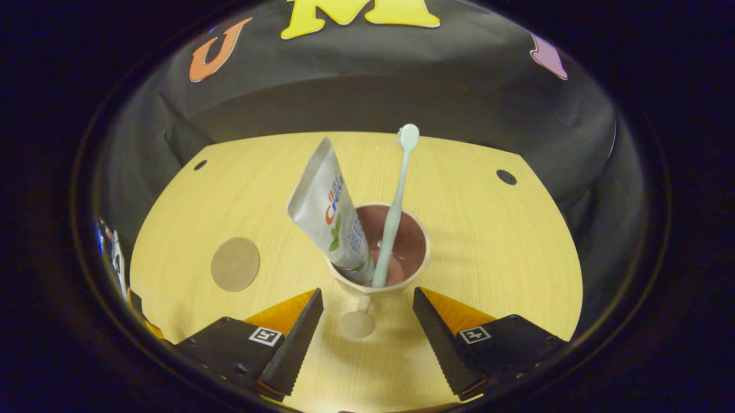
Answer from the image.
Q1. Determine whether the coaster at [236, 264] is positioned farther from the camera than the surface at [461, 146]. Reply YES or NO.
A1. NO

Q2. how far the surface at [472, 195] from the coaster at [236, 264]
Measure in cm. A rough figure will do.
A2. Roughly 38 centimeters in a straight line.

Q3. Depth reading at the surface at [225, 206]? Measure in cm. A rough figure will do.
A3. I'd estimate 27 centimeters.

